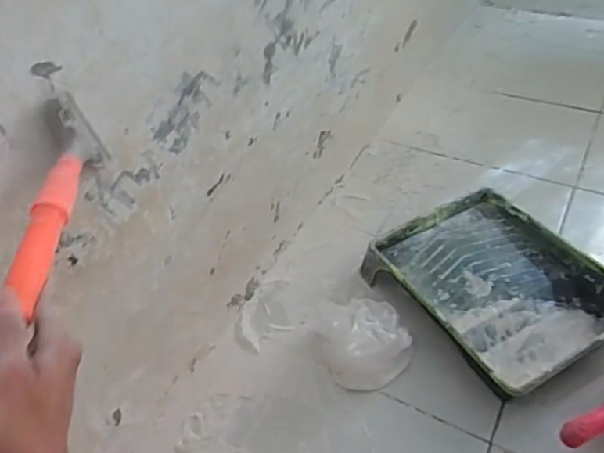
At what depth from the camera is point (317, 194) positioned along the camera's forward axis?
1107mm

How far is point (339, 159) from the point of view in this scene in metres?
1.155

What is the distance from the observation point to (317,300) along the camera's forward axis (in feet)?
3.177

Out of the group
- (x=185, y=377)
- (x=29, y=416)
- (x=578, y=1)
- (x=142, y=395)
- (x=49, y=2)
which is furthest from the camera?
(x=578, y=1)

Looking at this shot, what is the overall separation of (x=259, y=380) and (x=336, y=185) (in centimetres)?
47.6

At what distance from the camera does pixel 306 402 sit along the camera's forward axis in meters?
0.823

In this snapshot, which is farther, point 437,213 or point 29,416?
point 437,213

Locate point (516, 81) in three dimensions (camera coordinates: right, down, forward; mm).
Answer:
(552, -375, 1453)

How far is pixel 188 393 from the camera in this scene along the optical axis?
32.91 inches

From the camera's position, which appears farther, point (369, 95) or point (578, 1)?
point (578, 1)

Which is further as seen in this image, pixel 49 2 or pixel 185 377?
pixel 185 377

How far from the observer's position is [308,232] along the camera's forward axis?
1.077m

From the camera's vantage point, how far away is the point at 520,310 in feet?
2.972

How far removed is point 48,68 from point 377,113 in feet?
2.981

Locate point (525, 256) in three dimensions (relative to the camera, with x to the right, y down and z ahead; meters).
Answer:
(0.377, 0.050, 0.959)

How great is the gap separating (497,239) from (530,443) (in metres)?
0.336

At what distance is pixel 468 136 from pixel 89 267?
92.1 cm

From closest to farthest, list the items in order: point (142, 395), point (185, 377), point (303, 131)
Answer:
point (142, 395), point (185, 377), point (303, 131)

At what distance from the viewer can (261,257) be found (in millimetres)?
966

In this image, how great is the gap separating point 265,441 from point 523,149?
0.848 m

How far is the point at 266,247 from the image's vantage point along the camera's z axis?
969 mm

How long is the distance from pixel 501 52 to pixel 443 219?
75.5cm

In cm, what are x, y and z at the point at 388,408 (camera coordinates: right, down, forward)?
(12.5, 26.6, 81.0)
